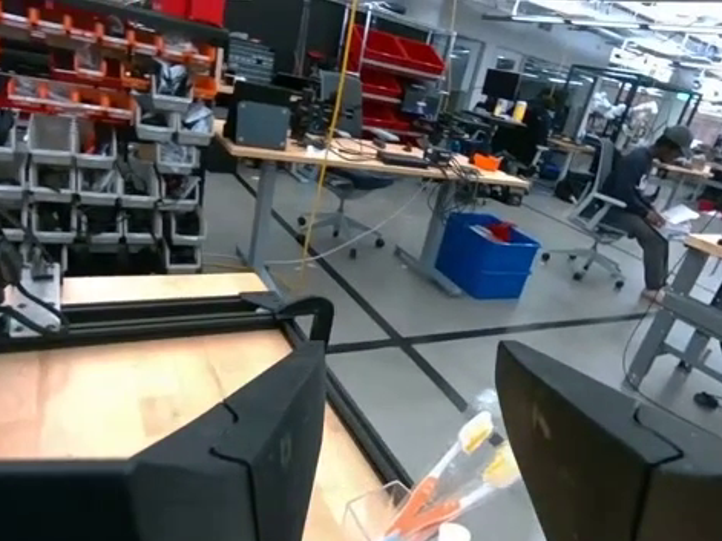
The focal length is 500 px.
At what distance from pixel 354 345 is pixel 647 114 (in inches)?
192.76

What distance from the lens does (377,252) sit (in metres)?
3.544

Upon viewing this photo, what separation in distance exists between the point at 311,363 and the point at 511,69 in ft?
19.908

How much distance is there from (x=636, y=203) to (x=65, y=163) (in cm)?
355.2

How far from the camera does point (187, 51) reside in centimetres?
198.9

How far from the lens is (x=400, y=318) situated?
2707mm

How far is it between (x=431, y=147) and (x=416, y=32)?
9.962ft

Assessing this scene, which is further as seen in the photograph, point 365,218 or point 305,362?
point 365,218

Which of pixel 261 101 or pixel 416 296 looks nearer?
pixel 261 101

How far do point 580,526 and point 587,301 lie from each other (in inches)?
148.29

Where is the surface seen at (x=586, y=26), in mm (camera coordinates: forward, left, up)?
(5495, -2513, 2718)

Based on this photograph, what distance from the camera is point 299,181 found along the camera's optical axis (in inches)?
182.53

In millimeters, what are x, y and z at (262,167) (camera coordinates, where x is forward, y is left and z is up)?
(2600, 514, 537)

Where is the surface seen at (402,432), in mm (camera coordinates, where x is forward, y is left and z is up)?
(1849, -155, -611)

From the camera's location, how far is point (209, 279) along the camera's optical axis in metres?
0.802

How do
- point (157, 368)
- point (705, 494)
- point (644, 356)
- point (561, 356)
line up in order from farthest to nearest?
1. point (561, 356)
2. point (644, 356)
3. point (157, 368)
4. point (705, 494)

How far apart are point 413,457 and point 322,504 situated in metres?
1.369

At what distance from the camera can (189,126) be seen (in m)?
2.092

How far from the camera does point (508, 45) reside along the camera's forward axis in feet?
18.141

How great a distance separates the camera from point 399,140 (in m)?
3.285

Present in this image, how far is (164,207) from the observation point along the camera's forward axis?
7.132ft

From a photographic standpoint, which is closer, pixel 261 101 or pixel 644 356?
pixel 261 101

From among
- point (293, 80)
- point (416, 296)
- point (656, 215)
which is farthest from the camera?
point (293, 80)
